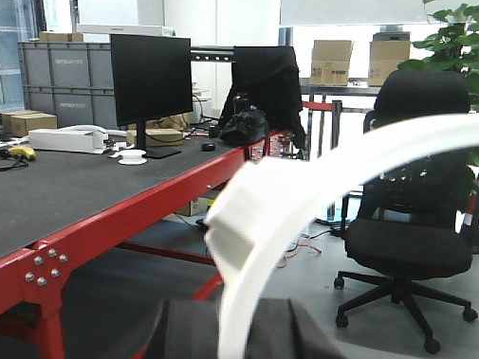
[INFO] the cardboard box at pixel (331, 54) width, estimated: 0.23m
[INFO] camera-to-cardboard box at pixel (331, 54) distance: 2.96m
